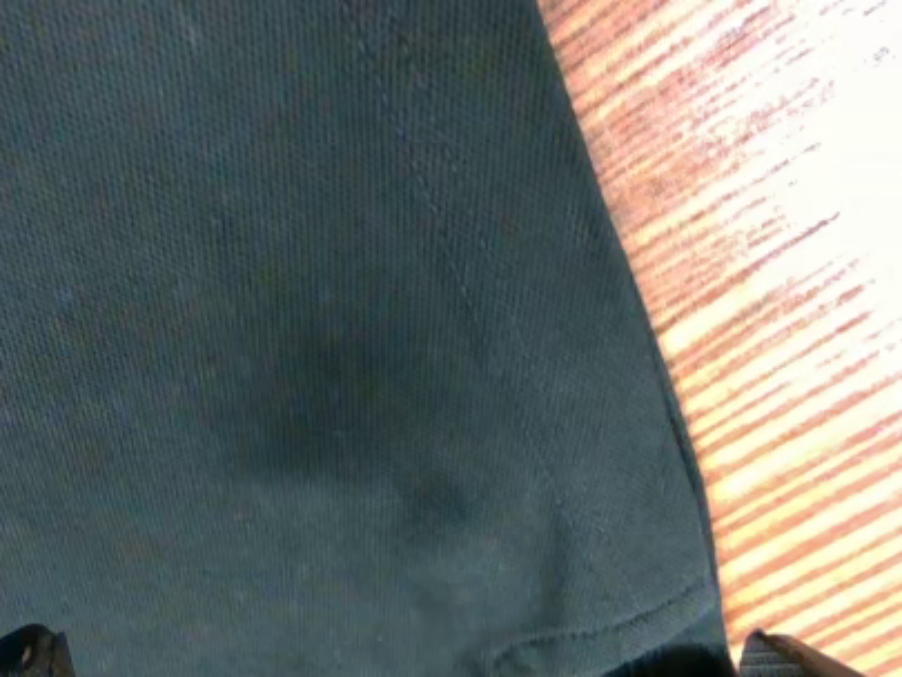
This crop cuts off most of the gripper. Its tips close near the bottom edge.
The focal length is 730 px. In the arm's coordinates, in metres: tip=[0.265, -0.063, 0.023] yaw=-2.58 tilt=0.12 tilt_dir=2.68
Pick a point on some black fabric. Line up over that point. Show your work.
Black fabric: pixel (185, 381)
Going straight down, the gripper lands at: (393, 497)
Offset right in the picture ~ -0.033 m
Offset up in the picture ~ 0.023 m
Picture right, in the arm's axes = (cos(yaw), sin(yaw)) = (cos(-2.58), sin(-2.58)) = (-0.846, -0.533)
Picture up, in the arm's axes = (-sin(yaw), cos(yaw)) = (0.533, -0.846)
Move = offset right * picture right + offset up * picture up = -0.033 * (-0.846, -0.533) + 0.023 * (0.533, -0.846) = (0.040, -0.002) m
Target = tip + move = (0.265, -0.063) + (0.040, -0.002) = (0.305, -0.065) m
Distance to move = sqrt(0.040**2 + (-0.002)**2) = 0.040 m
Lined up before moving (within 0.02 m)? 0.040 >= 0.02, so no
